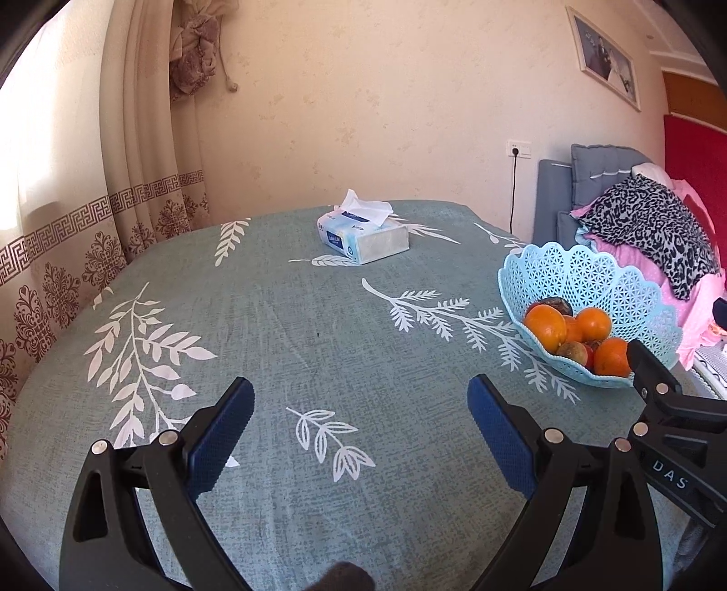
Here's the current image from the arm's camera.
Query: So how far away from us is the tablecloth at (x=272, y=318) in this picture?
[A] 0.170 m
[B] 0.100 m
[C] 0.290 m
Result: [C] 0.290 m
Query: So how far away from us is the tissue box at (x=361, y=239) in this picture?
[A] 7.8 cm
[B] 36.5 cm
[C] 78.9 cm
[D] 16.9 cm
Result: [B] 36.5 cm
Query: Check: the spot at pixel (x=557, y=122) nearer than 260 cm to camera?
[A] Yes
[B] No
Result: [A] Yes
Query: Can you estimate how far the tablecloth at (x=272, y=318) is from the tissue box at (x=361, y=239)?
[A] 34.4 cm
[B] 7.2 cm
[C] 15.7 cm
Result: [C] 15.7 cm
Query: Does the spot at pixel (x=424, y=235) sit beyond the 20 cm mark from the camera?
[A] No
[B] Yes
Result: [B] Yes
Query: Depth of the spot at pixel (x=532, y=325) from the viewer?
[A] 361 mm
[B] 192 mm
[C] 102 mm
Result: [B] 192 mm
